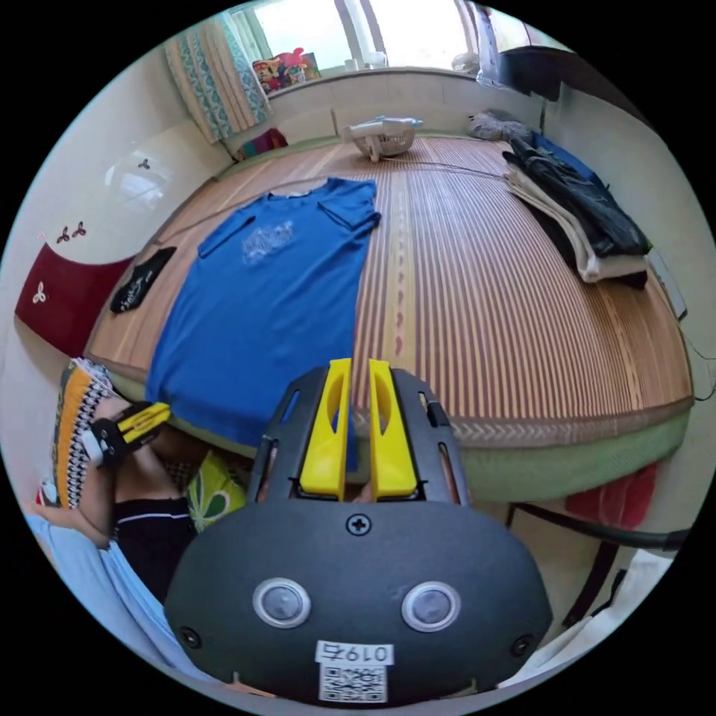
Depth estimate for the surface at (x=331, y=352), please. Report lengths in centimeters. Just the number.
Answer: 35.5
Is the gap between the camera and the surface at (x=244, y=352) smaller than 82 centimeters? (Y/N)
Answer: Y.
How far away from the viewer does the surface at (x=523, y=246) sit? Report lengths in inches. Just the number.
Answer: 14.3
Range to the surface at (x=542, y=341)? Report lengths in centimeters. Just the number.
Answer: 28.5
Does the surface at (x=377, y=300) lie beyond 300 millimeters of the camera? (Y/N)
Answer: Y.
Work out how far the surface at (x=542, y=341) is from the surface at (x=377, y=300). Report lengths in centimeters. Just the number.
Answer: 31.7
